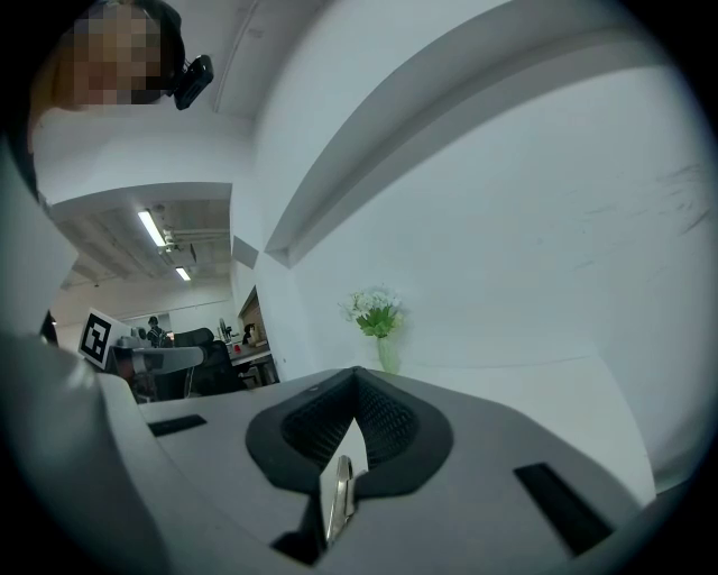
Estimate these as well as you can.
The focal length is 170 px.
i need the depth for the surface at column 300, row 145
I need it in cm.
That's 55.5 cm.
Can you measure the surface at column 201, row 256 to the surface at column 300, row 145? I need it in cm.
That's roughly 510.8 cm.
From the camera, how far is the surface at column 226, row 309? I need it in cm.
The camera is 503.8 cm from the surface at column 226, row 309.
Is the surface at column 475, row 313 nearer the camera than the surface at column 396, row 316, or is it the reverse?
That's the surface at column 475, row 313.
